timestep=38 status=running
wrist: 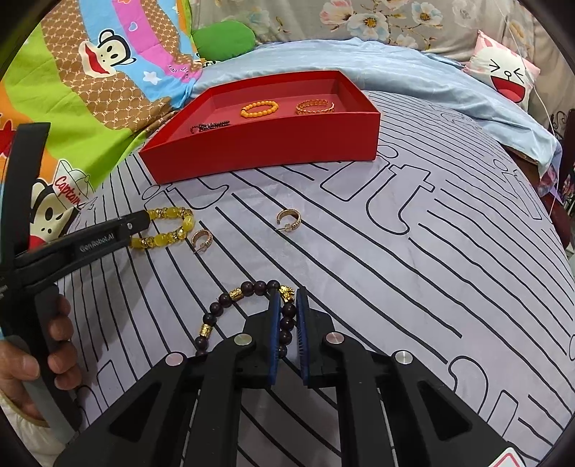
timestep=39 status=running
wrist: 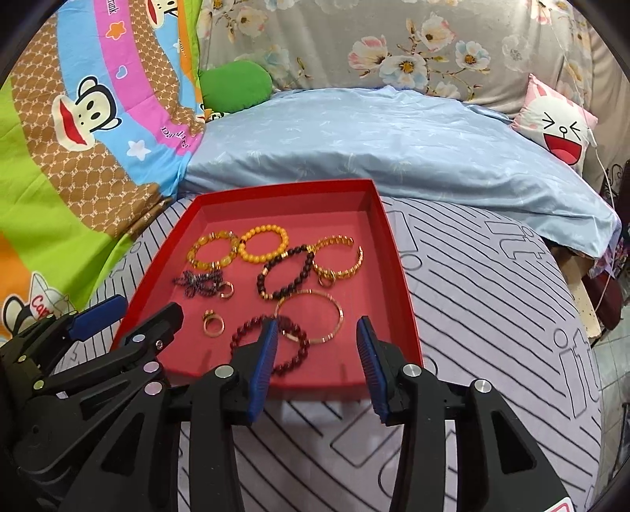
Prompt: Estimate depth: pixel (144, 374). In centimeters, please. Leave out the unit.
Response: 6.7

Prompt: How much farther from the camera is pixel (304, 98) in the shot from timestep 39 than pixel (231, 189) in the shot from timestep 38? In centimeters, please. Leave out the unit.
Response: 64.4

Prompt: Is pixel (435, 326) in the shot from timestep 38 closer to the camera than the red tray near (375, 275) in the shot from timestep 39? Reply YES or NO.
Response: YES.

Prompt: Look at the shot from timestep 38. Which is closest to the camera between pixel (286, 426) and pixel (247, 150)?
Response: pixel (286, 426)

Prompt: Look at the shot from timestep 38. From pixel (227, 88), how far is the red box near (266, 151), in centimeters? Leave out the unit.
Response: 25.5

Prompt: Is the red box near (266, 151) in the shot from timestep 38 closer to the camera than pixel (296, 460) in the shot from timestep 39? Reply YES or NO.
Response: NO.

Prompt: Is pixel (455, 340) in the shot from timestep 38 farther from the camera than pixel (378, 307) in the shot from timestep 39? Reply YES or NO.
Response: NO.

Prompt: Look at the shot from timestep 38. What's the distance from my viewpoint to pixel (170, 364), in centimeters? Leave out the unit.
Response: 5.6

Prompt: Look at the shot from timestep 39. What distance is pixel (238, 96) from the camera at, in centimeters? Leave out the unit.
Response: 79.6

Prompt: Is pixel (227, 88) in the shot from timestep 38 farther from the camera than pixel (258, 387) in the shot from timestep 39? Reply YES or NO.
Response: YES.

